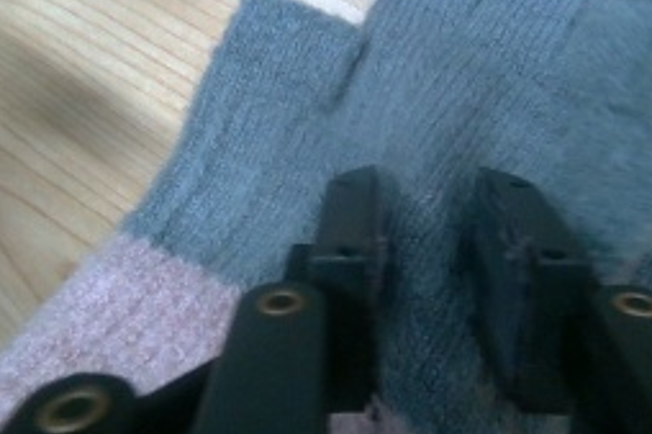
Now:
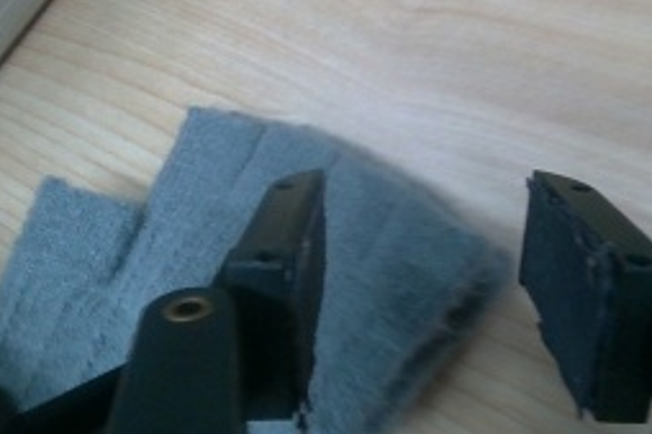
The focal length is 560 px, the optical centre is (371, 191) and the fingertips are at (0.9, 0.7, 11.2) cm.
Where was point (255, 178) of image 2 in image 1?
[494, 14]
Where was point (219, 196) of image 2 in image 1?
[454, 28]
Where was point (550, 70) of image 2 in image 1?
out of view
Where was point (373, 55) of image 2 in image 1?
out of view
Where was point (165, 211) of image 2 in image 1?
[390, 39]
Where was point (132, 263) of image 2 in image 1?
[355, 94]
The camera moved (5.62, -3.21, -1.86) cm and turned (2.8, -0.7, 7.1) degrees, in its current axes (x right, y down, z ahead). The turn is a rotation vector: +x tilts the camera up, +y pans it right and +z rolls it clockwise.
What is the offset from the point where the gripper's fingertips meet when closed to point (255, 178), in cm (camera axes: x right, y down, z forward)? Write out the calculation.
In image 1: (494, 14)
Lens distortion: small
Corrected for the turn = (494, 14) rotated by (-2.8, 0.7, -7.1) degrees = (478, 29)
Parallax in x = 478 − 255 = 223 px
Pixels from centre = 478 − 371 = 107 px
Depth = (focal length × move right − pixels from centre × move ahead) ÷ parallax = (560 × 5.62 − 107 × (-1.86)) ÷ 223 = (3147.2 − (-199.02)) ÷ 223 = 3346.22 ÷ 223 = 15.0 cm
Right of the camera = (x − centre x) × depth ÷ focal length = (255 − 371) × 15.0 ÷ 560 = -3.1 cm
Down from the camera = (y − centre y) × depth ÷ focal length = (178 − 191) × 15.0 ÷ 560 = -0.3 cm
From the fingertips = (right, down, depth) − fingertips = (-3.1, -0.3, 15.0) − (0.9, 0.7, 11.2) = (-4.0, -1.0, 3.8) cm
Between the fingers? no
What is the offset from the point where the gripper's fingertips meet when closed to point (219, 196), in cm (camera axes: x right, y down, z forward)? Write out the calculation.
In image 1: (454, 28)
Lens distortion: small
Corrected for the turn = (454, 28) rotated by (-2.8, 0.7, -7.1) degrees = (441, 48)
Parallax in x = 441 − 219 = 222 px
Pixels from centre = 441 − 371 = 70 px
Depth = (focal length × move right − pixels from centre × move ahead) ÷ parallax = (560 × 5.62 − 70 × (-1.86)) ÷ 222 = (3147.2 − (-130.2)) ÷ 222 = 3277.4 ÷ 222 = 14.8 cm
Right of the camera = (x − centre x) × depth ÷ focal length = (219 − 371) × 14.8 ÷ 560 = -4.0 cm
Down from the camera = (y − centre y) × depth ÷ focal length = (196 − 191) × 14.8 ÷ 560 = 0.1 cm
From the fingertips = (right, down, depth) − fingertips = (-4.0, 0.1, 14.8) − (0.9, 0.7, 11.2) = (-4.9, -0.6, 3.6) cm
Between the fingers? no
